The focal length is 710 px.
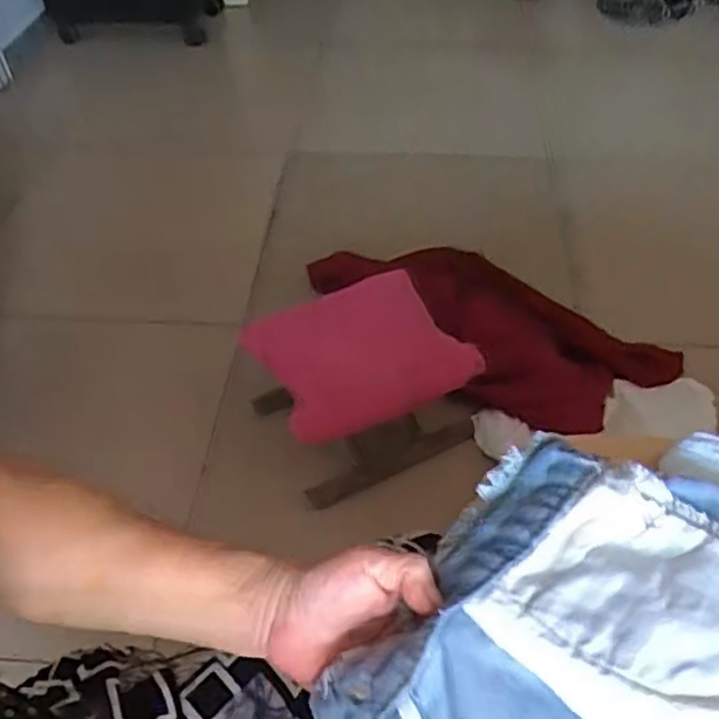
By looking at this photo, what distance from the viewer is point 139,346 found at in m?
1.337

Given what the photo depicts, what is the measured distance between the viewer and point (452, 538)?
37.7cm

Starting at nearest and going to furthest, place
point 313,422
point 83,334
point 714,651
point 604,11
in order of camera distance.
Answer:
point 714,651 → point 313,422 → point 83,334 → point 604,11

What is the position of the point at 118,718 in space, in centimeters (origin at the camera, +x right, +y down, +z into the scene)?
(-13.9, 20.7, 40.8)

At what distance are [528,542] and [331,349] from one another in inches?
24.53

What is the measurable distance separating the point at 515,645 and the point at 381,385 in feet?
2.169

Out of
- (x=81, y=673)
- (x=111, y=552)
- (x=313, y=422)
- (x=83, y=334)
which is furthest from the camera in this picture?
(x=83, y=334)

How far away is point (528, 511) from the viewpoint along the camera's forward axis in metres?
0.374

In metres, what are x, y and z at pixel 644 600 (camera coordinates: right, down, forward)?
(0.136, 0.115, 0.338)

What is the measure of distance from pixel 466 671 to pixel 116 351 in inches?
46.13

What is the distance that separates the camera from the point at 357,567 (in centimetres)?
35.7

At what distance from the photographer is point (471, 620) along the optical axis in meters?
0.331

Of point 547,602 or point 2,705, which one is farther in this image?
point 2,705

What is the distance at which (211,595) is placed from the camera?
0.368 m

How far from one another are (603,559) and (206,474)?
855 mm

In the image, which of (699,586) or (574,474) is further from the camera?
(574,474)

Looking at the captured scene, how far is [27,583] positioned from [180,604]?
2.95 inches

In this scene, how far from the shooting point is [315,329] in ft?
3.145

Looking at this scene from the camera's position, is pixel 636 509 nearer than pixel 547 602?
No

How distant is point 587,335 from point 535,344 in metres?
0.107

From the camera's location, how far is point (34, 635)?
2.536 feet

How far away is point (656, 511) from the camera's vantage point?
38.1 centimetres

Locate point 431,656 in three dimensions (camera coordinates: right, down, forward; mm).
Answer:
(33, 136, 324)
